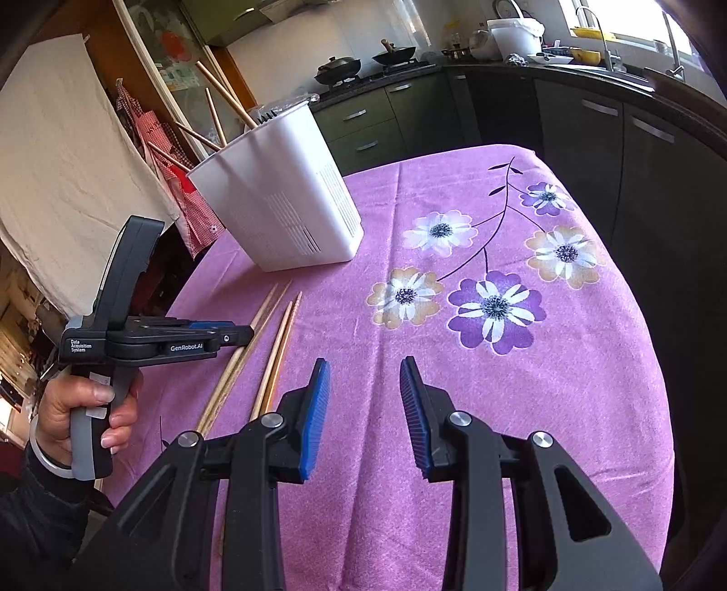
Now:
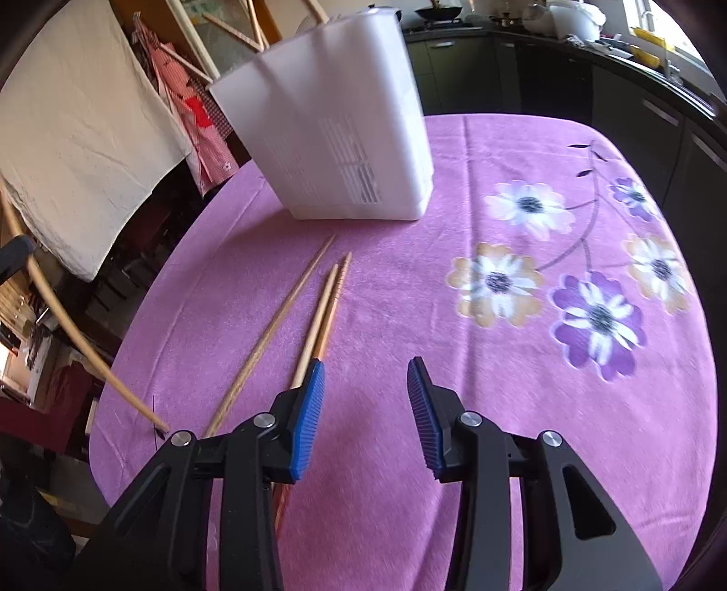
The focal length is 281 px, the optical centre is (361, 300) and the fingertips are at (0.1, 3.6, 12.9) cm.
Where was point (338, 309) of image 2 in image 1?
[291, 333]
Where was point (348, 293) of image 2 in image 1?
[299, 321]
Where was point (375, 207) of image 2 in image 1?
[317, 256]
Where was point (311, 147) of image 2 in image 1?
[264, 217]
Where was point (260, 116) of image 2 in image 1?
[225, 196]
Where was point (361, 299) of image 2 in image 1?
[308, 324]
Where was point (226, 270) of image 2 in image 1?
[212, 317]
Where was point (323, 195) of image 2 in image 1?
[279, 251]
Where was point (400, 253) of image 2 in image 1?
[336, 287]
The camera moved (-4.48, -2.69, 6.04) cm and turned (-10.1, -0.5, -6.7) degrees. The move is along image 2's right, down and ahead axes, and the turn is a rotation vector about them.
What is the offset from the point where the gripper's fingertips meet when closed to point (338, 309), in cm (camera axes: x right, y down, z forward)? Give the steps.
In image 1: (291, 333)
Lens distortion: small
Without the rotation = (291, 333) rotated by (10.1, 0.5, 6.7) degrees = (293, 275)
Shift in x = 293 - 338 = -45 px
Pixels from centre = 293 - 361 = -68 px
Depth = (focal length * move right - pixels from centre * move ahead) / shift = (281 * (-4.48) - (-68) * 6.04) / (-45) = (-1258.88 - (-410.72)) / (-45) = -848.16 / (-45) = 18.8 cm
Right of the camera = (x - centre x) * depth / focal length = (338 - 361) * 18.8 / 281 = -1.5 cm
Down from the camera = (y - centre y) * depth / focal length = (309 - 300) * 18.8 / 281 = 0.6 cm
From the fingertips = (right, down, depth) - fingertips = (-1.5, 0.6, 18.8) - (0.1, 3.6, 12.9) = (-1.6, -3.0, 5.9) cm
Would closing now pinch that exact spot? no
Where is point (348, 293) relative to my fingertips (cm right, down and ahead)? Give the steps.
In image 1: (299, 321)
Lens distortion: small
Without the rotation = (299, 321) rotated by (10.1, 0.5, 6.7) degrees = (302, 264)
Shift in x = 302 - 348 = -46 px
Pixels from centre = 302 - 361 = -59 px
Depth = (focal length * move right - pixels from centre * move ahead) / shift = (281 * (-4.48) - (-59) * 6.04) / (-46) = (-1258.88 - (-356.36)) / (-46) = -902.52 / (-46) = 19.6 cm
Right of the camera = (x - centre x) * depth / focal length = (348 - 361) * 19.6 / 281 = -0.9 cm
Down from the camera = (y - centre y) * depth / focal length = (293 - 300) * 19.6 / 281 = -0.5 cm
From the fingertips = (right, down, depth) - fingertips = (-0.9, -0.5, 19.6) - (0.1, 3.6, 12.9) = (-1.0, -4.1, 6.7) cm
Would closing now pinch that exact spot? no
